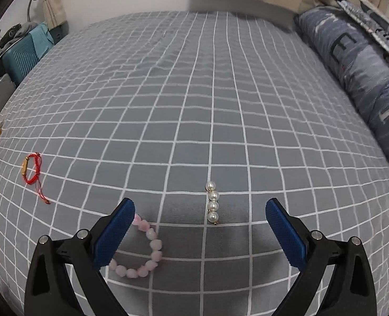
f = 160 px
Input: Is point [166, 74] nearer than 70 centimetres to the camera or not? Answer yes or no.
Output: Yes.
Input: Which is farther out, point [336, 166] or point [118, 52]?
Output: Point [118, 52].
Input: What depth would a depth sensor at the camera report for point [80, 122]?
Output: Approx. 24.1 centimetres.
Input: Is point [221, 169] more remote from the camera than point [72, 119]? Answer yes or no.
Output: No.
Input: Work out how far point [103, 168] is from the camera's viewpoint.
Output: Approx. 19.5 centimetres.
Input: How far is point [72, 119] from point [103, 168]?
Output: Approx. 15.5 centimetres.
Input: If you measured straight from point [80, 122] to point [336, 166] with a ruler, what would you get?
Output: Approx. 47.1 centimetres.
